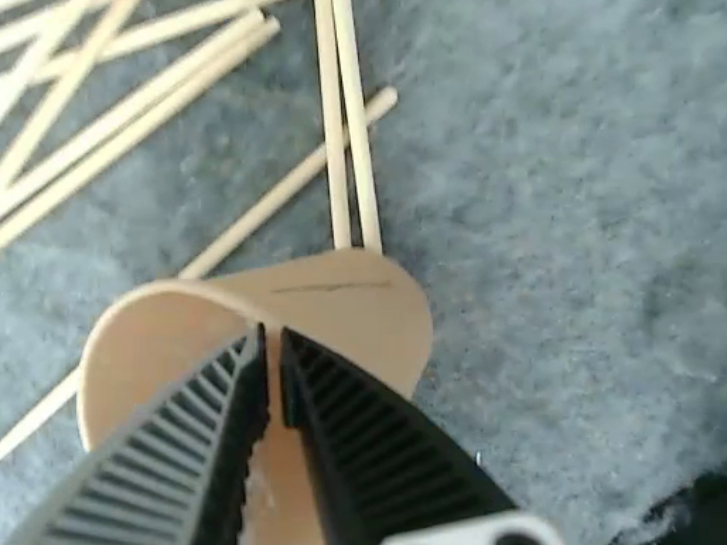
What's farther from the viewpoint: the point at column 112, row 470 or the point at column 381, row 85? the point at column 381, row 85
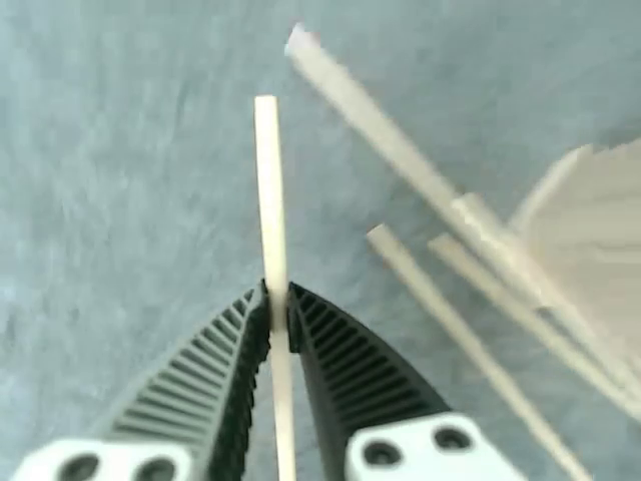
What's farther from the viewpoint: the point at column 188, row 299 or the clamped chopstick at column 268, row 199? the point at column 188, row 299
